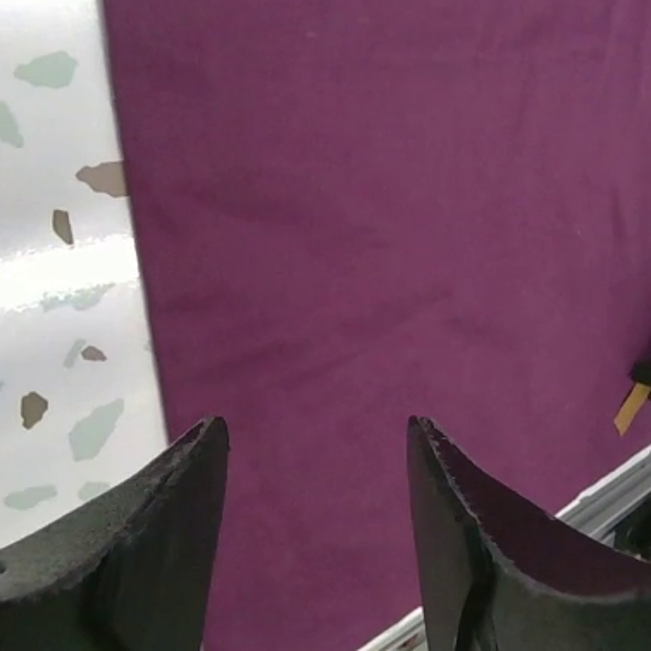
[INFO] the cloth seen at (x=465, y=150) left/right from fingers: right 2.3 in
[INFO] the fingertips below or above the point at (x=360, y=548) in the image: above
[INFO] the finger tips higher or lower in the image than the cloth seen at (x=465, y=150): lower
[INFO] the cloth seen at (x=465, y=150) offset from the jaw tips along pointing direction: 7.0 in
